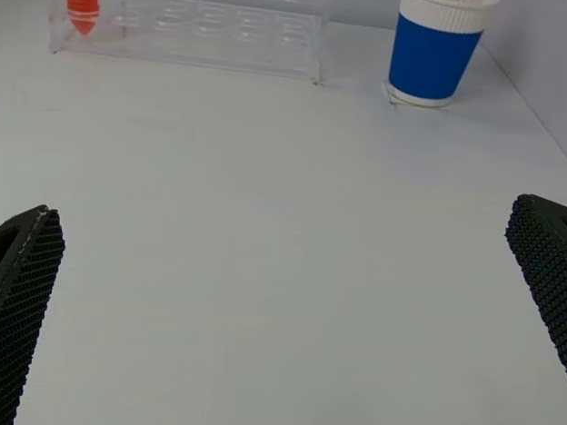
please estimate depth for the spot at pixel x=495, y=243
About 37.4 cm.
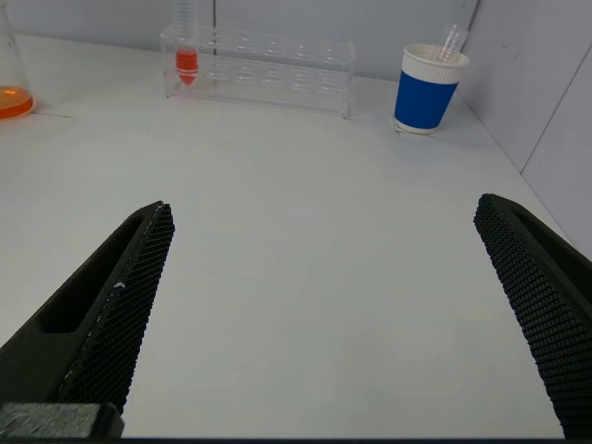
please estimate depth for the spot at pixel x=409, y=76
About 47.1 cm.
